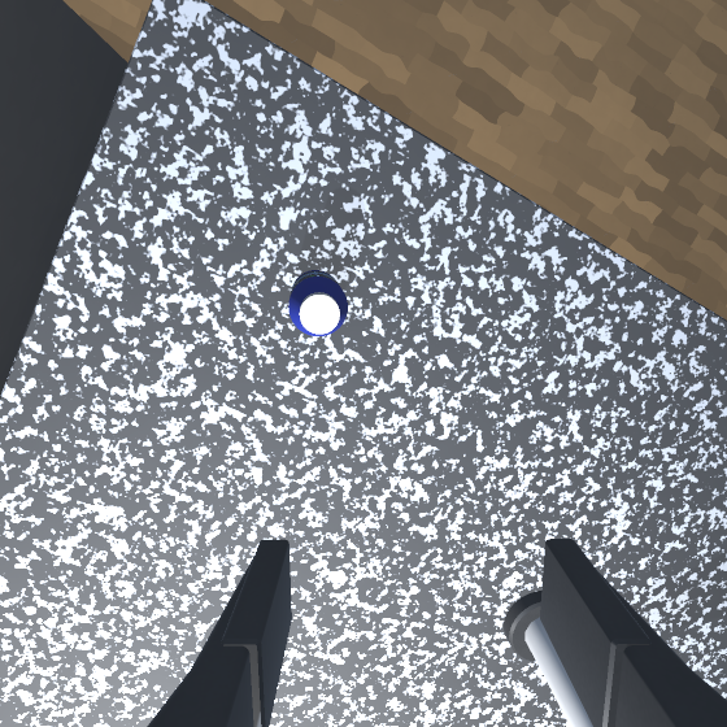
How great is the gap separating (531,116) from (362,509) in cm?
124.6

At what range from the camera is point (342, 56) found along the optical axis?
125.2 cm

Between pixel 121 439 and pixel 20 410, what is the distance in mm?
95

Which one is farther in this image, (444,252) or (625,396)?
(625,396)

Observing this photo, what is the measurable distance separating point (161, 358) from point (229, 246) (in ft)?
0.420

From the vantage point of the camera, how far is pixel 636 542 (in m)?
0.600

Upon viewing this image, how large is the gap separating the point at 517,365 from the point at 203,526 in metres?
0.377

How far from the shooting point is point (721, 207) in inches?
57.97

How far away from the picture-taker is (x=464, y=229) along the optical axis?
478 millimetres

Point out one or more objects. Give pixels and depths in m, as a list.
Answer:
- bottle (317, 304): 0.362 m

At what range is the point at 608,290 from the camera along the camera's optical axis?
1.679 feet

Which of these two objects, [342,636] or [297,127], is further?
[342,636]

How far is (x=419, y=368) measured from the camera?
0.510 meters

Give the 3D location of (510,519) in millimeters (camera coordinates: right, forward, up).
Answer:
(171, 571, -182)

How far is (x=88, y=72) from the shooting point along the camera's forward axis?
0.906 m

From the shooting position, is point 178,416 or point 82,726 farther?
point 82,726

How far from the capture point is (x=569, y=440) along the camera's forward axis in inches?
21.75

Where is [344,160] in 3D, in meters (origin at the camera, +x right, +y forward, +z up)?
(-0.017, 0.449, 0.186)
